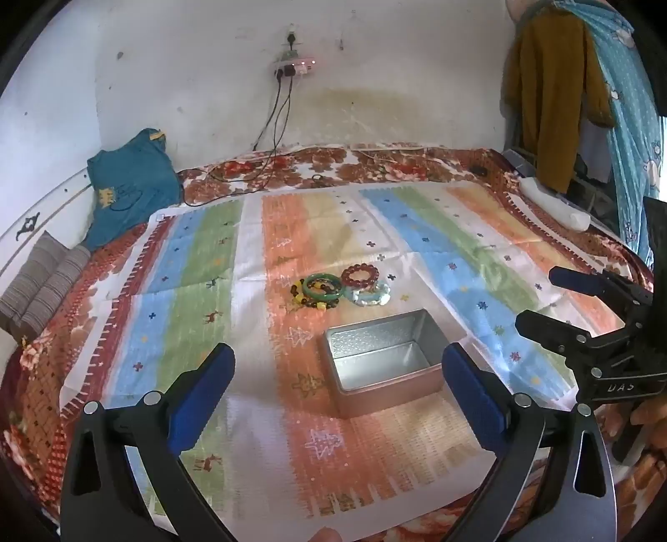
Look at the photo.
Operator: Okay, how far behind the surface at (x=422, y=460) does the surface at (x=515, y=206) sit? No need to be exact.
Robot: 58 cm
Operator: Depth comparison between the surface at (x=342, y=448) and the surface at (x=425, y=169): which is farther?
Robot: the surface at (x=425, y=169)
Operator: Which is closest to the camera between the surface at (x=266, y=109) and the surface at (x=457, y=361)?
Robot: the surface at (x=457, y=361)
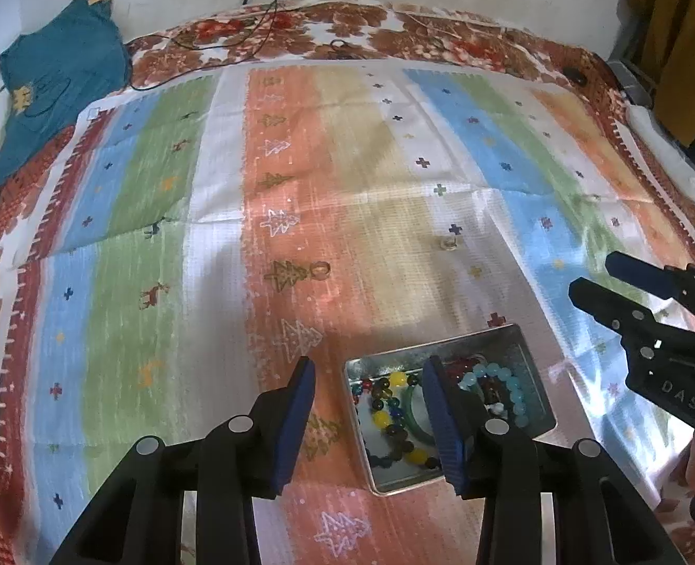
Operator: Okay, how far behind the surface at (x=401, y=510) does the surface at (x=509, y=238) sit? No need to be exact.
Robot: 15 cm
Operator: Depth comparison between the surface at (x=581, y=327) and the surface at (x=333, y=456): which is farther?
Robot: the surface at (x=581, y=327)
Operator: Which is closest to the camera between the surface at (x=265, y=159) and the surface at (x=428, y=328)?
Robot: the surface at (x=428, y=328)
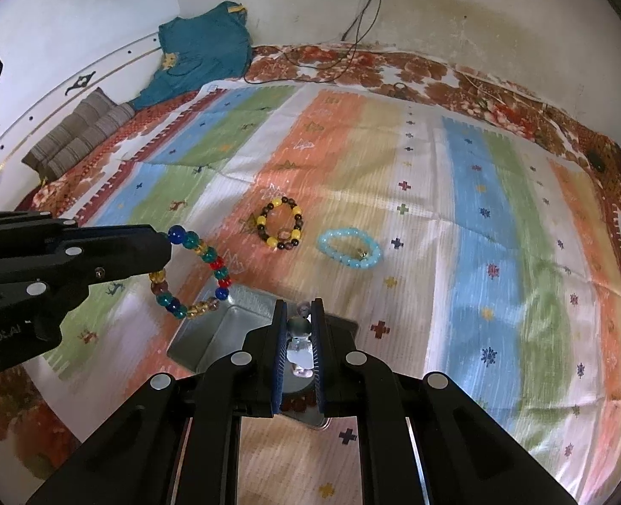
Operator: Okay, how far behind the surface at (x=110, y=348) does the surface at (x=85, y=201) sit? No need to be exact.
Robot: 17 cm
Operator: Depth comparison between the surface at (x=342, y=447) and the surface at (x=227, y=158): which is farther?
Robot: the surface at (x=227, y=158)
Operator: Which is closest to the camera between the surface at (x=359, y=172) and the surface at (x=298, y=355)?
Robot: the surface at (x=298, y=355)
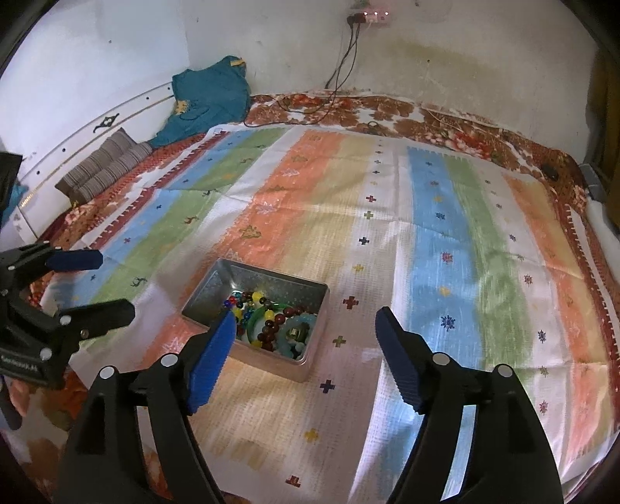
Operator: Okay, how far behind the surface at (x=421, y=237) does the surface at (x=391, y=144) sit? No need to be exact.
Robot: 27 cm
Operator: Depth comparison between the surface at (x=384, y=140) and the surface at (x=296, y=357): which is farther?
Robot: the surface at (x=384, y=140)
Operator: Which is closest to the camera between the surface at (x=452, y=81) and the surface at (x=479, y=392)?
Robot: the surface at (x=479, y=392)
